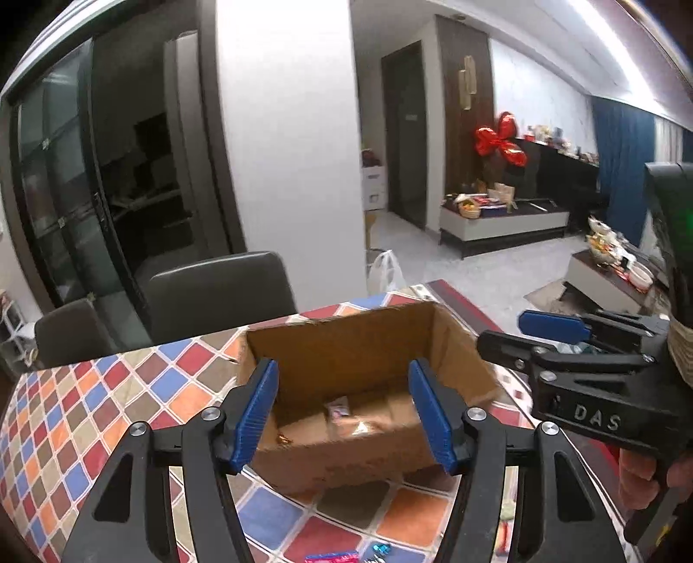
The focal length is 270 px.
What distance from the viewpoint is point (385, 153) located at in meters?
2.96

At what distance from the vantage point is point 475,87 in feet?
5.19

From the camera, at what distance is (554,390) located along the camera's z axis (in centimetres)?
6.8

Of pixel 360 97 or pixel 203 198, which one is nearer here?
pixel 203 198

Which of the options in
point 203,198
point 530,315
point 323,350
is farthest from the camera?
point 203,198

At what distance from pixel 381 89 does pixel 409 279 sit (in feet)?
8.06

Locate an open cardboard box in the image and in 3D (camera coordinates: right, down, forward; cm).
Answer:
(354, 342), at (1.4, 5.7, 31.3)

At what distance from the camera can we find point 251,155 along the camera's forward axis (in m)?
0.98

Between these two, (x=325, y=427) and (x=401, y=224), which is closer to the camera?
(x=325, y=427)

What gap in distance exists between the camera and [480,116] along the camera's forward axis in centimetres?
180.0

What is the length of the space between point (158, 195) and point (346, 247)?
251.4 cm

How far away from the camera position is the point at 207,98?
0.77m

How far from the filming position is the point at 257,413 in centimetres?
8.7

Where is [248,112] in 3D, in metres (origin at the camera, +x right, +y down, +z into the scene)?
(-0.396, -0.761, 0.870)

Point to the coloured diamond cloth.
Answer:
[108, 389]

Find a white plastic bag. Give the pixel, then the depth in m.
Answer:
[383,270], 1.529 m

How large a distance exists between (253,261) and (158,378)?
1.063 feet

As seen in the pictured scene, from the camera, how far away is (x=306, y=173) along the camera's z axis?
3.622 ft

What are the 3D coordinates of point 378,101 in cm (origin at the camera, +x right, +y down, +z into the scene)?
(44.3, -244.3, 269.5)

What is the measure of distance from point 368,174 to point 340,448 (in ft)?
11.22
